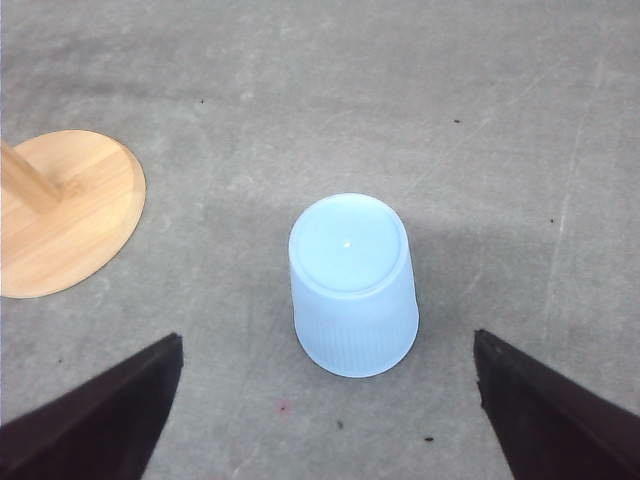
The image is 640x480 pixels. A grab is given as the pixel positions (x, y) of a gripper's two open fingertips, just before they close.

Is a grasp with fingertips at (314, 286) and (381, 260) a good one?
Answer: No

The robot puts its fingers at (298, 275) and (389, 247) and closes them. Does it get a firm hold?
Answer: No

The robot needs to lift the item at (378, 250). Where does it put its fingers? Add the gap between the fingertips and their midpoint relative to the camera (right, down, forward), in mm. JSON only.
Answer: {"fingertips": [[275, 293], [428, 272]], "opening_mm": 80, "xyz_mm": [12, 23, 235]}

